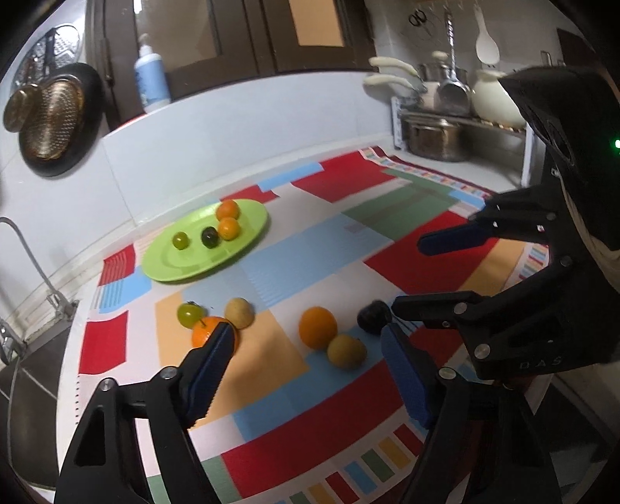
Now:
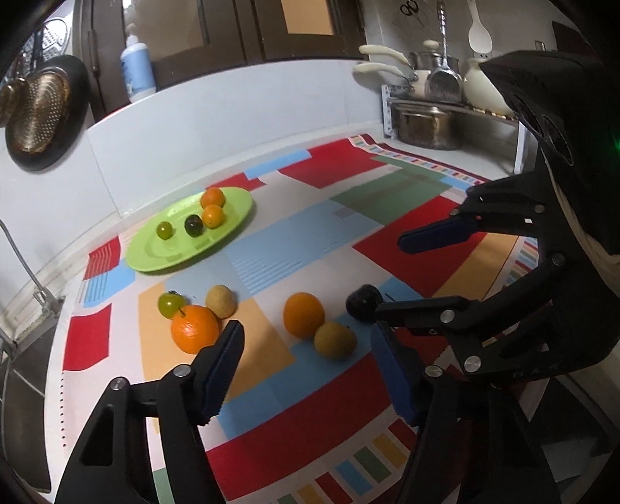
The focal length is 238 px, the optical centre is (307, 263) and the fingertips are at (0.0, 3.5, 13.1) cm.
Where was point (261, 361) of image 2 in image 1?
[277, 370]
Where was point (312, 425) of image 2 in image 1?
[323, 429]
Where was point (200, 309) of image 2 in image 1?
[220, 320]
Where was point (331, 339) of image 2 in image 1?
[342, 351]
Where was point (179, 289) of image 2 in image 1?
[197, 300]
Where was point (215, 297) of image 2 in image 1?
[234, 310]
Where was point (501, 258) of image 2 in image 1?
[506, 271]
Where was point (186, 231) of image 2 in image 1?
[203, 243]
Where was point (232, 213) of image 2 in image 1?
[247, 226]
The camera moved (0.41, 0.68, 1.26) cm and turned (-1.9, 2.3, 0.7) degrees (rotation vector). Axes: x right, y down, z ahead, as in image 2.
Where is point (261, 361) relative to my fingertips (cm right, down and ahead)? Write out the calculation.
Same point in image 1: (277, 370)
Lens distortion: small
Without the rotation = (277, 370) rotated by (1.9, -2.3, -0.7) degrees = (269, 362)
Parallax in x = 269 − 261 = 8 px, too small to triangulate
Depth ≈ 16.1 cm
Right of the camera ≈ -3.3 cm
Down from the camera ≈ 7.2 cm
Offset = (right, down, depth) − fingertips = (-3.3, 7.2, 16.1) − (0.0, 3.5, 13.1) = (-3.3, 3.7, 3.0) cm
Is that point where the fingertips would close? no
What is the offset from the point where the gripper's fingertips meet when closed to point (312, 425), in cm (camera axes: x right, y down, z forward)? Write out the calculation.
Same point in image 1: (323, 429)
Lens distortion: too large to triangulate
Depth ≈ 12.1 cm
Right of the camera ≈ 0.3 cm
Down from the camera ≈ 9.9 cm
Offset = (right, down, depth) − fingertips = (0.3, 9.9, 12.1) − (0.0, 3.5, 13.1) = (0.3, 6.4, -1.0) cm
Is that point where the fingertips would close? no
